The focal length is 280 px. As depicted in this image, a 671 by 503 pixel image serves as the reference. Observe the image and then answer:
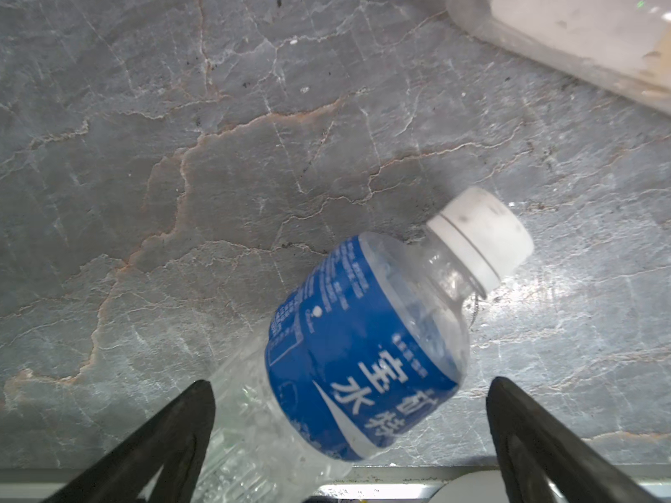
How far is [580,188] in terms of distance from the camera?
0.117 m

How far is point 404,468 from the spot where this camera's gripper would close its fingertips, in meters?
0.105

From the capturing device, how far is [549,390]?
5.55 inches

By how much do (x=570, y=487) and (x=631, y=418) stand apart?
130mm

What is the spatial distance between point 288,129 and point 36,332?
18.6 cm

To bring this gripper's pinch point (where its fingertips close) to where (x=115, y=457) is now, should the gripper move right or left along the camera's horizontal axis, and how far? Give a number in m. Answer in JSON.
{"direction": "left", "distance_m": 0.054}

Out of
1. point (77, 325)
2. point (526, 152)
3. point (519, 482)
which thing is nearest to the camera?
point (519, 482)

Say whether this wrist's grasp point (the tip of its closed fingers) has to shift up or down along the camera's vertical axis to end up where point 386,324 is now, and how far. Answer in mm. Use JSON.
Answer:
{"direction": "up", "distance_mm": 27}

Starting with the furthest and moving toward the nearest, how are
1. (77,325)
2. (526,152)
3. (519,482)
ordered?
(77,325) > (526,152) > (519,482)

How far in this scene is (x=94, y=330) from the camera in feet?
0.561

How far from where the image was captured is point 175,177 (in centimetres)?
14.3

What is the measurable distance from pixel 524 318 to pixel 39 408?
28.6cm

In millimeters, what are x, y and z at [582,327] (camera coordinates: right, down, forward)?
(120, 35, 131)

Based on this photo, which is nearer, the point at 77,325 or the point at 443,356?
the point at 443,356

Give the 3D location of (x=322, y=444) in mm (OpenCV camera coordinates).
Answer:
(-4, 57, 93)

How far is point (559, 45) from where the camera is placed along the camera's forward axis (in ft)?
0.350

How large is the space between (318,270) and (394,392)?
1.91 inches

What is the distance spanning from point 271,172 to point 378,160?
0.051 meters

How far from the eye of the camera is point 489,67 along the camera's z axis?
0.112 metres

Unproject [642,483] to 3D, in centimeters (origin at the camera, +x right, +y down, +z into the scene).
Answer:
(16.2, 11.4, 14.5)

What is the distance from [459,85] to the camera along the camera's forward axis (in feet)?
0.379

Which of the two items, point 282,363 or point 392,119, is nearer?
point 282,363

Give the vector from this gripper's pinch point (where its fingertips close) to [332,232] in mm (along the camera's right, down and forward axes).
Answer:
(-6, -55, 42)

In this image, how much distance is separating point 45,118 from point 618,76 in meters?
0.263

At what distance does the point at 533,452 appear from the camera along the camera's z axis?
73mm

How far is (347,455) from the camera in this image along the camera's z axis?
0.094 meters
